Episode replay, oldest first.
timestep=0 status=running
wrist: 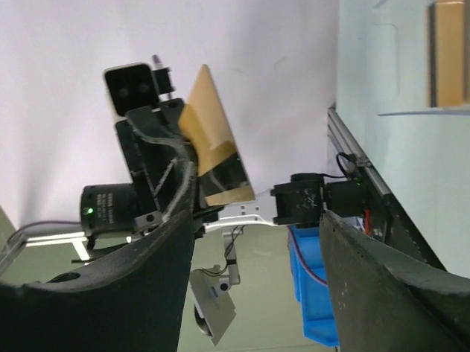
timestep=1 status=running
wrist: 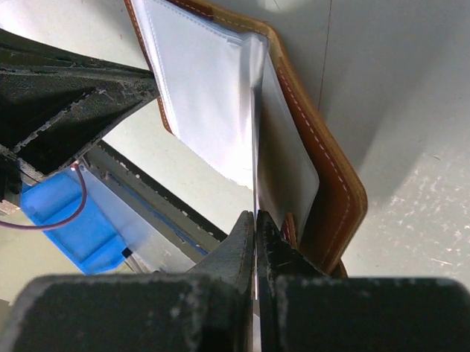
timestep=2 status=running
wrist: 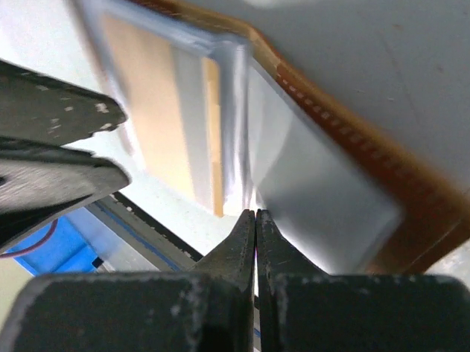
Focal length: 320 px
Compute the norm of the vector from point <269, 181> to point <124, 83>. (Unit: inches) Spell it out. Three inches
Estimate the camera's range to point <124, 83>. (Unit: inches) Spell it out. Five inches
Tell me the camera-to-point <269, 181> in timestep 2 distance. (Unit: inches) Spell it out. Five inches
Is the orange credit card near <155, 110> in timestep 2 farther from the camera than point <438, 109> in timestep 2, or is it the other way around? The orange credit card near <155, 110> in timestep 2
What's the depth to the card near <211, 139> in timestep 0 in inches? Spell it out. Six inches
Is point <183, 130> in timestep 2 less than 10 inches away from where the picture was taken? Yep
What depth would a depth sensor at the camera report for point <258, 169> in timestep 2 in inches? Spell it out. Five inches
